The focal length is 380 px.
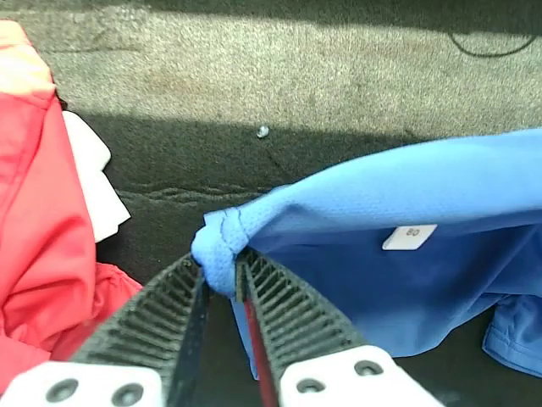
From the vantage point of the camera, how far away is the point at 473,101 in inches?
11.63

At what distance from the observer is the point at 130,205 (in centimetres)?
28.9

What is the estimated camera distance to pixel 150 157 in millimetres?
292

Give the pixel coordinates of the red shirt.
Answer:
(38, 230)

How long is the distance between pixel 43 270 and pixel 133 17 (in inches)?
7.42

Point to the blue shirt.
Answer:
[398, 255]

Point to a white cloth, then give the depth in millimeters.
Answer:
[97,181], 279 millimeters

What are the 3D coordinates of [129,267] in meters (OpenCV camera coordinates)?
(-0.099, 0.053, 0.291)

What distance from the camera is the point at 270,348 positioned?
0.086 m

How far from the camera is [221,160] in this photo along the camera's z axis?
29.5 centimetres

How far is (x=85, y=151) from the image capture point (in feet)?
0.918

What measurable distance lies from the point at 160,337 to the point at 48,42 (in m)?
0.276

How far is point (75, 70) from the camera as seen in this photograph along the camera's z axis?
0.285m

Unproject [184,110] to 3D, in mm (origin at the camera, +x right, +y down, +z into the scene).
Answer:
(-59, -66, 293)

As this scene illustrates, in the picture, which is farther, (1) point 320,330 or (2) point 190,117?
(2) point 190,117

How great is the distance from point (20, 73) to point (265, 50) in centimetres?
17.4

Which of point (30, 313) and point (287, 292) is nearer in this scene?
point (287, 292)

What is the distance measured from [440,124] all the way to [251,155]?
5.80 inches

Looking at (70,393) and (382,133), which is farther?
(382,133)

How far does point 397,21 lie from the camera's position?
0.290 meters
